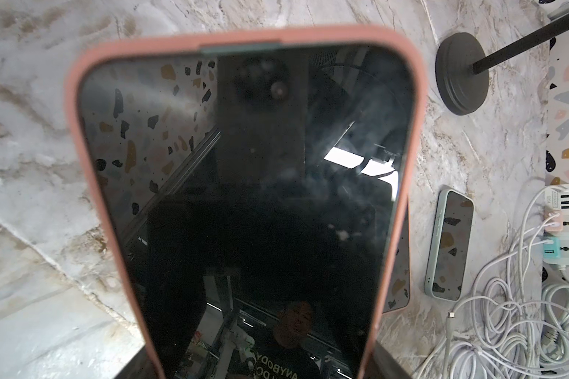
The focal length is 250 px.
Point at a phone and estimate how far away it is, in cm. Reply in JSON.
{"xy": [445, 268], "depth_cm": 35.5}
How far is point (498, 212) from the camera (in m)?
0.43
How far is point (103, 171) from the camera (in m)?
0.06
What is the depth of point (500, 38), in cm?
43.6
